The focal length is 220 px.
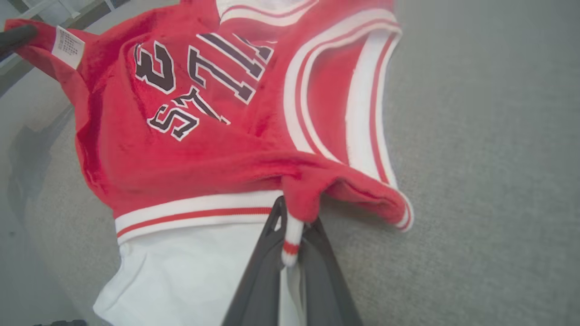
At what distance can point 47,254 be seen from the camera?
0.169 meters

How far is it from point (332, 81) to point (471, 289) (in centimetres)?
13.4

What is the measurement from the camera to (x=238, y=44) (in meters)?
0.169

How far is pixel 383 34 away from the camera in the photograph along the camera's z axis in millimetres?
169

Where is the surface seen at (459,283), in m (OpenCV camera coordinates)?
(0.072, 0.052, 0.094)

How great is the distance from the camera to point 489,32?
0.175m

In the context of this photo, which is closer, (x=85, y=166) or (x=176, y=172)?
(x=176, y=172)

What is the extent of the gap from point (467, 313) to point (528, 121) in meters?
0.114

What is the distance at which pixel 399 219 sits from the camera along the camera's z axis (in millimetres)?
109

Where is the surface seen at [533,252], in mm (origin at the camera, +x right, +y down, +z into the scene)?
(106, 39, 93)

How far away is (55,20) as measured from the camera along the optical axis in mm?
1178

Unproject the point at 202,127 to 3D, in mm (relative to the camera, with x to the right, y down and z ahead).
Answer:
(-61, -24, 156)

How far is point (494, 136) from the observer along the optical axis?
0.123 m

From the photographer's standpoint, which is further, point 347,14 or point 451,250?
point 347,14

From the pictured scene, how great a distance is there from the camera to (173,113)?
0.169 m

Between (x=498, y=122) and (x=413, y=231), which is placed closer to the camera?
(x=413, y=231)

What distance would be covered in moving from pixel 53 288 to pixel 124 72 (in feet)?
0.618

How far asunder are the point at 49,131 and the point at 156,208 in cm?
22.4

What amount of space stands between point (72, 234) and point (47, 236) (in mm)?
34

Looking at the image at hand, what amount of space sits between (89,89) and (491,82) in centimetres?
34.1

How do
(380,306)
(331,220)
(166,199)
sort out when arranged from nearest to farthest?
(380,306), (331,220), (166,199)

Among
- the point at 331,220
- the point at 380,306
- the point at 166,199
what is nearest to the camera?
the point at 380,306

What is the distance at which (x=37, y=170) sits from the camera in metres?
0.218
